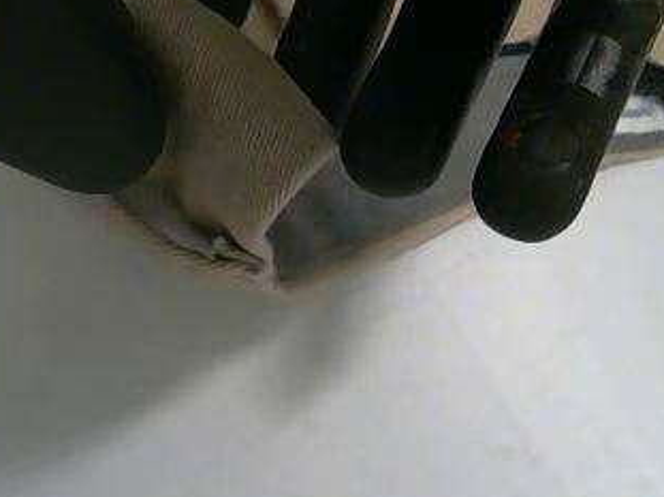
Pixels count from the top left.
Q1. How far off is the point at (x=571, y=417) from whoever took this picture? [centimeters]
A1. 20.8 centimeters

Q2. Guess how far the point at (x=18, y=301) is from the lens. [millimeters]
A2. 123 millimeters

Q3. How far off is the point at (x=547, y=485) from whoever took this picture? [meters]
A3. 0.188 meters

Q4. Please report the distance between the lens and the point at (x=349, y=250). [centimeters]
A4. 18.1 centimeters

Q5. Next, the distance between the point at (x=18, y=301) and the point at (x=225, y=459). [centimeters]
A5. 4.1 centimeters

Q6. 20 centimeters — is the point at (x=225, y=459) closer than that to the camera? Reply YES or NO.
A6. YES

